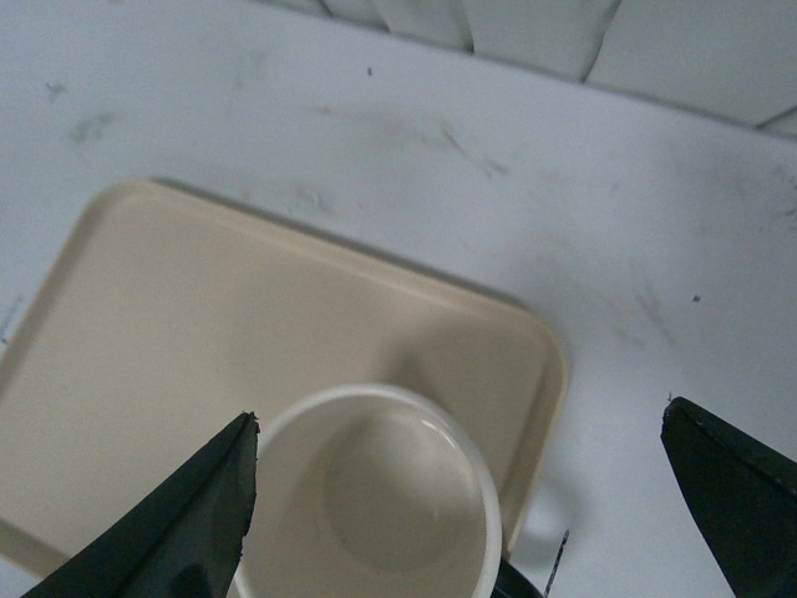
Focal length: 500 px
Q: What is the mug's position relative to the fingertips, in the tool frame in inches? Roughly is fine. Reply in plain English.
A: 1 inch left, 6 inches down and 4 inches forward from the fingertips.
